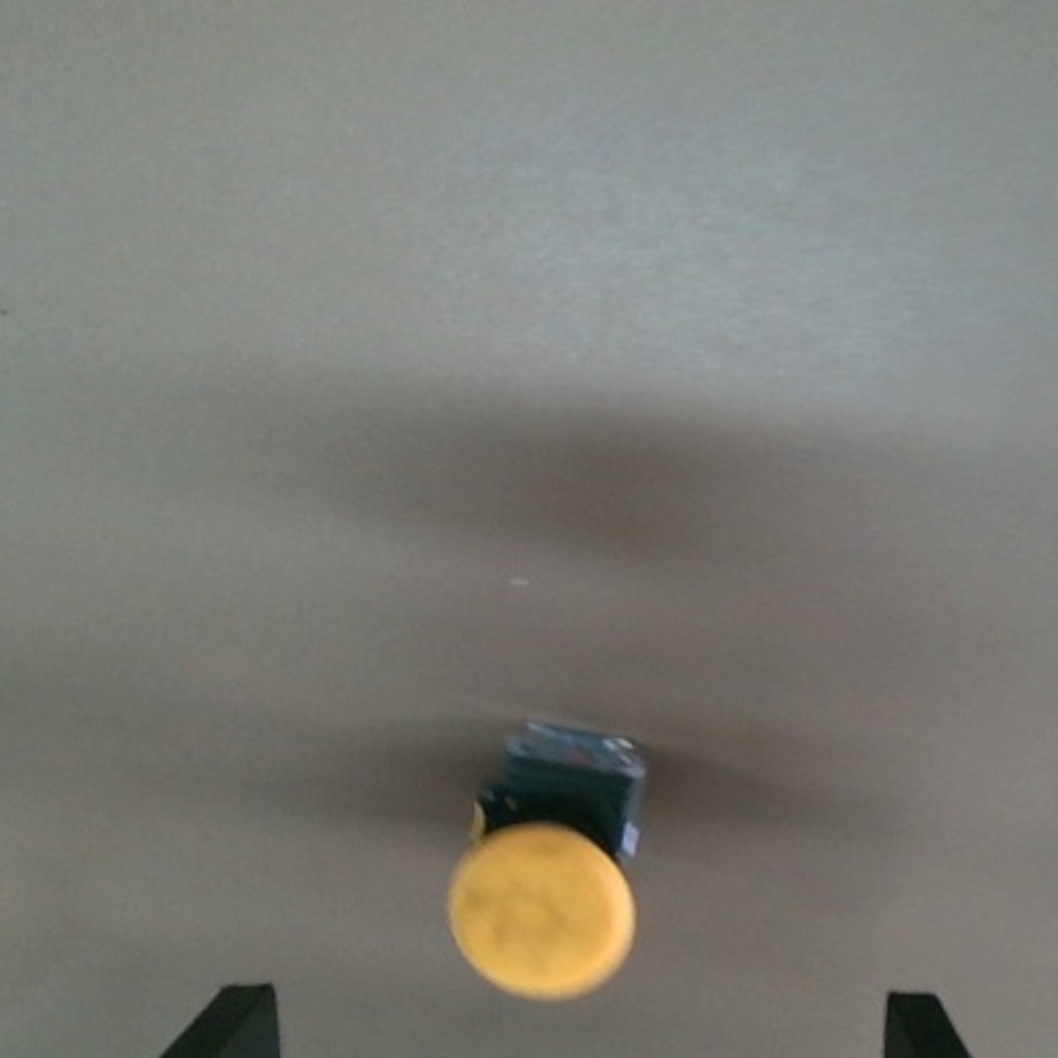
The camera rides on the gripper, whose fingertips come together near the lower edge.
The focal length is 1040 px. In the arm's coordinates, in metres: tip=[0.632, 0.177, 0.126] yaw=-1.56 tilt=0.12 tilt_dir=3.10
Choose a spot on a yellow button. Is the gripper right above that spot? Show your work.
Yellow button: pixel (542, 907)
Where the gripper would land: (607, 866)
Gap right in the picture ≈ -0.013 m
Gap up in the picture ≈ -0.007 m
Picture right, in the arm's axes = (cos(yaw), sin(yaw)) = (cos(-1.56), sin(-1.56)) = (0.011, -1.000)
Picture up, in the arm's axes = (-sin(yaw), cos(yaw)) = (1.000, 0.011)
Move = gap right × picture right + gap up × picture up = -0.013 × (0.011, -1.000) + (-0.007) × (1.000, 0.011) = (-0.007, 0.013) m
Goal = tip + move = (0.632, 0.177) + (-0.007, 0.013) = (0.625, 0.190) m
Length of the move = √((-0.007)² + 0.013²) = 0.015 m
Lined up (within 0.02 m)? 0.015 < 0.02, so yes
